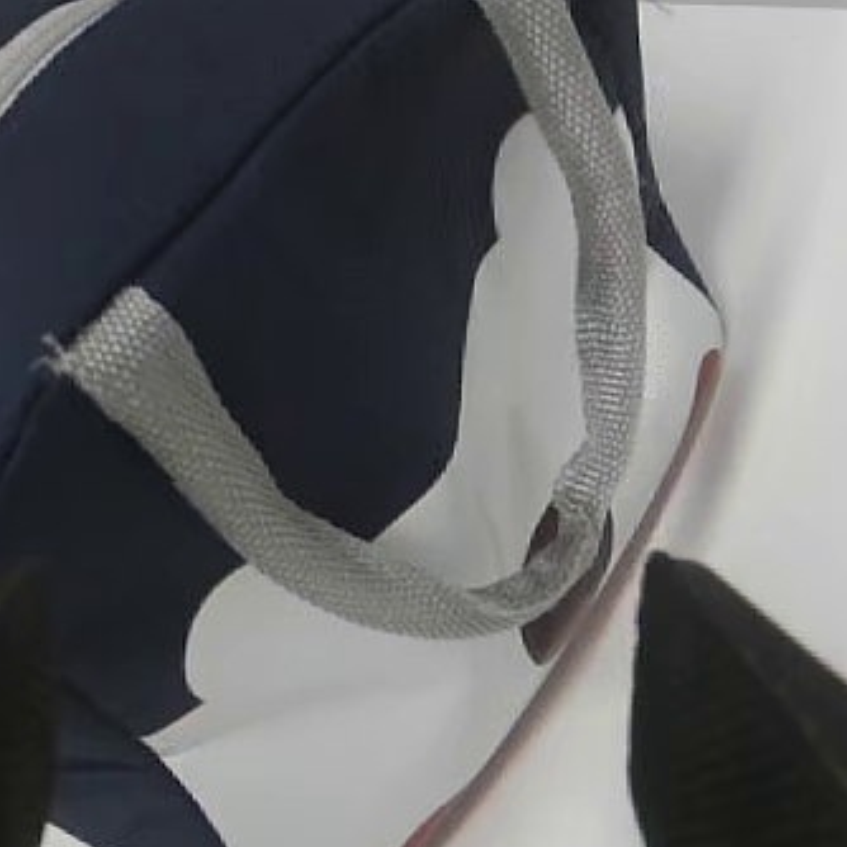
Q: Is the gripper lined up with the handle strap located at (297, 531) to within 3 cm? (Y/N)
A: N
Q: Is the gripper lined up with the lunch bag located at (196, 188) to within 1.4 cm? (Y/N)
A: N
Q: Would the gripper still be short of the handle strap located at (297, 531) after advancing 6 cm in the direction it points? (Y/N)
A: Y
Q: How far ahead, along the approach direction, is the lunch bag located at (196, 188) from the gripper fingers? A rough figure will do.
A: Around 4 in forward.
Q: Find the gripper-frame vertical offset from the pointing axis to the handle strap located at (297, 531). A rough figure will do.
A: It's 2 in down in the gripper's frame.
